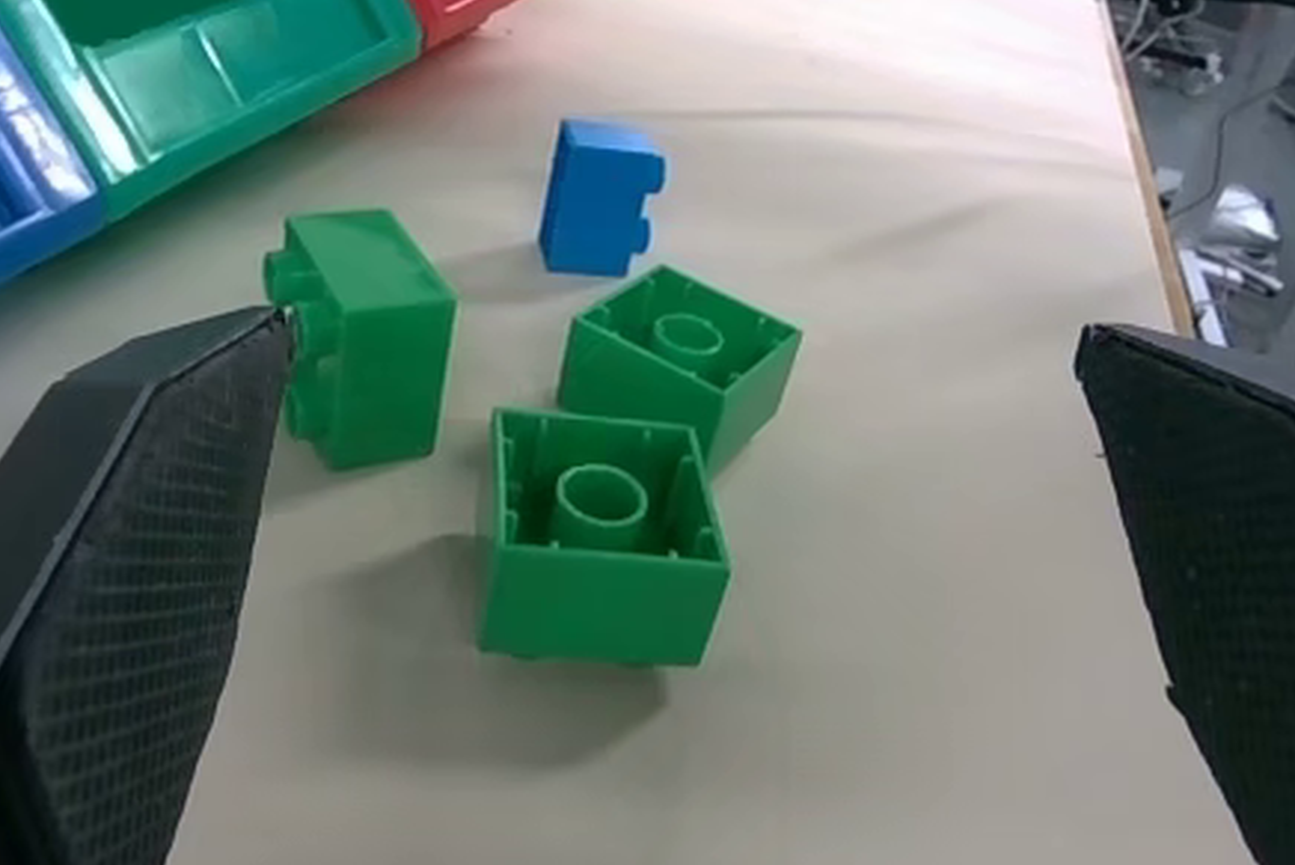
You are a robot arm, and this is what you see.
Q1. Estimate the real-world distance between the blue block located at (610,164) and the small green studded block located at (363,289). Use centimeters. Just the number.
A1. 8.7

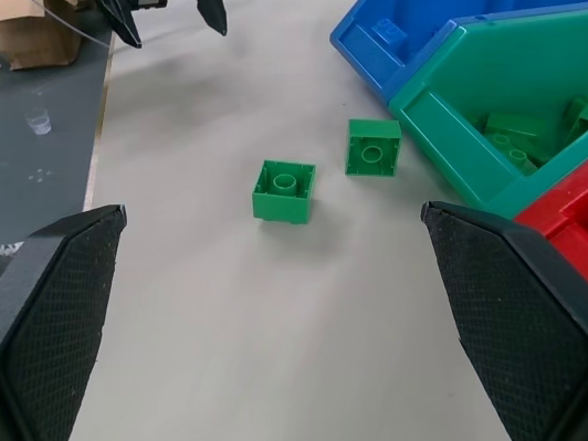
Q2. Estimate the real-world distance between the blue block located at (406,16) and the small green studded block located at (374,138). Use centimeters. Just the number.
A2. 17.0

